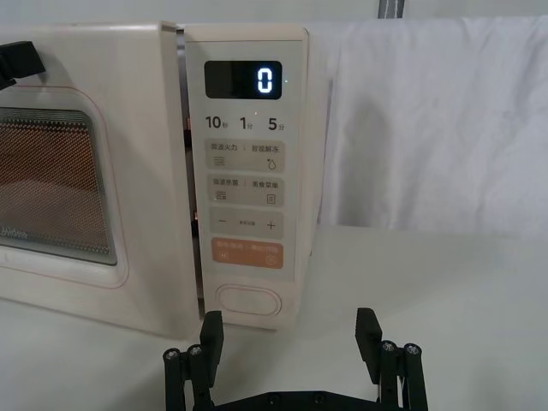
* **straight-line distance the orange key at x=247, y=250 to the button at x=249, y=301:** 5 cm
* **real length of the button:** 6 cm
